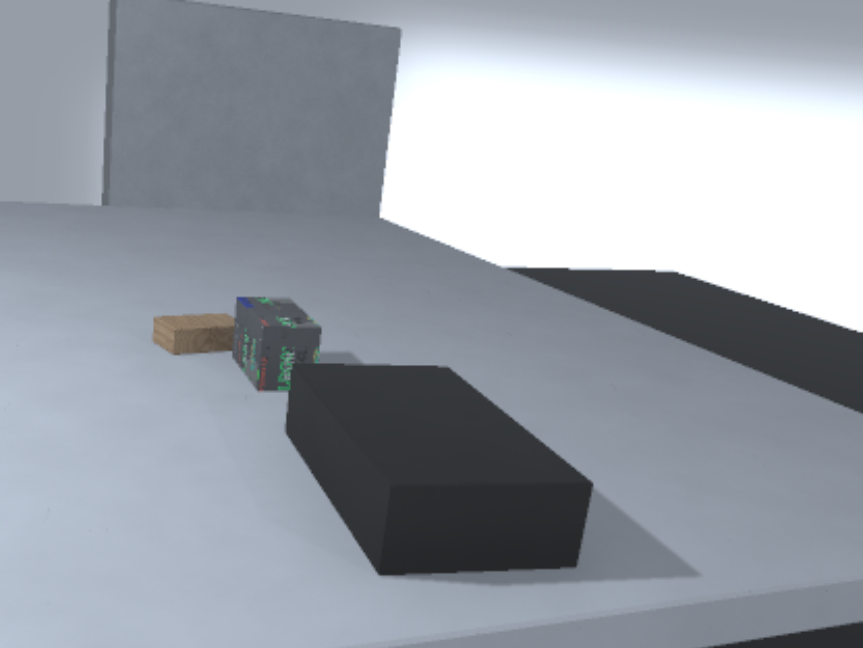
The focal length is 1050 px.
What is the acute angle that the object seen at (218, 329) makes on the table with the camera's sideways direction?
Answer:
39 degrees
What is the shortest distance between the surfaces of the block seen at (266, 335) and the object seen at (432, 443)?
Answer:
8.3 cm
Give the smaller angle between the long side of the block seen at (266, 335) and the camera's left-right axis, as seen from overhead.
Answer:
67 degrees
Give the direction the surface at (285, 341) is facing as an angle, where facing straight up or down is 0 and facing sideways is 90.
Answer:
90 degrees
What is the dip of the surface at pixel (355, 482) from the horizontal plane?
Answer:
90 degrees
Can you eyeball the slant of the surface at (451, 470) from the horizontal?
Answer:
0 degrees
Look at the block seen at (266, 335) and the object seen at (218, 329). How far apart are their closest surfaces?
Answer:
1.3 cm
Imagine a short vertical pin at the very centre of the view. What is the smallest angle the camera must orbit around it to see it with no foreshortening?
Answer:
13 degrees
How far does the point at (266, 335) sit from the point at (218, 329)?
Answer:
9.8 cm
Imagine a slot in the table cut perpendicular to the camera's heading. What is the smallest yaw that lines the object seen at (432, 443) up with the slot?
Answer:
69 degrees
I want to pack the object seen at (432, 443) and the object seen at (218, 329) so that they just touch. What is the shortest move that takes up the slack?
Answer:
17.3 cm
